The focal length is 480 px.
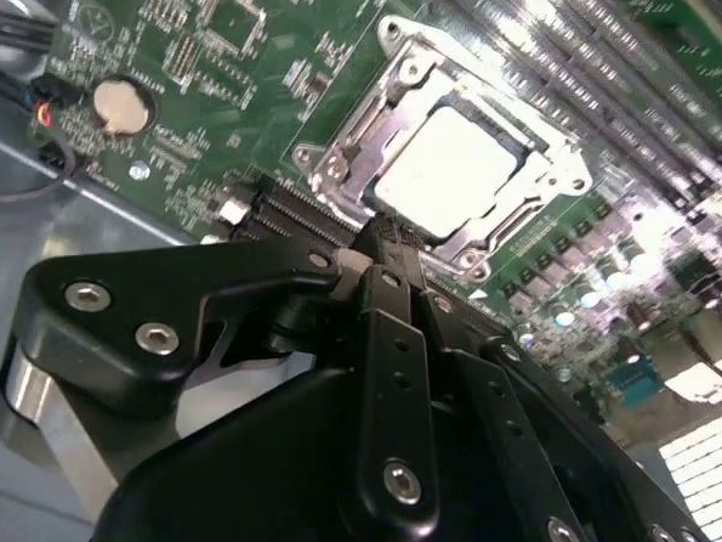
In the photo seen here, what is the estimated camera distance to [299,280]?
10.5 cm

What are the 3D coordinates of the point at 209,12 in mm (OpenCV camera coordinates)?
(-51, -88, 161)

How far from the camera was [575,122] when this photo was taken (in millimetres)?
176

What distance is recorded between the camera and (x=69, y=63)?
173mm

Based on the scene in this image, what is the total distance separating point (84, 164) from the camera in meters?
0.195

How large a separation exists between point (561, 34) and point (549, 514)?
0.150 meters

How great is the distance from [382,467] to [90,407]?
0.042m

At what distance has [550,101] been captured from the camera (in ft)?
0.566

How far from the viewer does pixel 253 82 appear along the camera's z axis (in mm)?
174

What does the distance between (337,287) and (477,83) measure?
0.325 ft

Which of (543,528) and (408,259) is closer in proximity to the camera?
(543,528)

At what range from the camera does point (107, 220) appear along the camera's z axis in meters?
0.195

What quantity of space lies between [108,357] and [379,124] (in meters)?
0.135

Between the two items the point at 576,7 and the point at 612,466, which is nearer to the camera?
the point at 612,466

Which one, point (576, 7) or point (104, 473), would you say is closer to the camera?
point (104, 473)

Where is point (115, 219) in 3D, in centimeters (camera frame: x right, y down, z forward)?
(-10.2, -2.2, 19.8)

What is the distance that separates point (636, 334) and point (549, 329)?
4.3 centimetres

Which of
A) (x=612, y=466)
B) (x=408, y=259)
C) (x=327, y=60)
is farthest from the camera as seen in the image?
(x=327, y=60)

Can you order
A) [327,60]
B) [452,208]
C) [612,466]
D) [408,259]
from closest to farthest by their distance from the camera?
[612,466] → [408,259] → [327,60] → [452,208]

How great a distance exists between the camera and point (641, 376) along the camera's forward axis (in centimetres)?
24.4

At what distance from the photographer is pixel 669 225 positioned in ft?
0.659

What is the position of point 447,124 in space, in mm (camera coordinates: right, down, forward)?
(31, -52, 173)

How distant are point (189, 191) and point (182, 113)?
33mm
